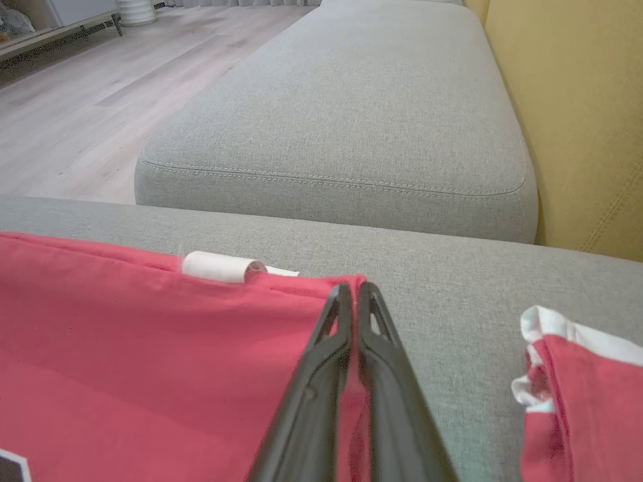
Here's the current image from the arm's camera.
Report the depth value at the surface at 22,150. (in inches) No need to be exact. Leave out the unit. 51
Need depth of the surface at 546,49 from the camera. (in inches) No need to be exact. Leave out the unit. 19
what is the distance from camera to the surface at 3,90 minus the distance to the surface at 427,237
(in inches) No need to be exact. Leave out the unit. 61
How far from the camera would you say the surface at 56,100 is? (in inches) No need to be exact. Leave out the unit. 65
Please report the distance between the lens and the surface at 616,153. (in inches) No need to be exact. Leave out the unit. 12
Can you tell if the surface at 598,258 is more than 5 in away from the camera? Yes
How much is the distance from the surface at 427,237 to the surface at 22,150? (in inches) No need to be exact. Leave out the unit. 63
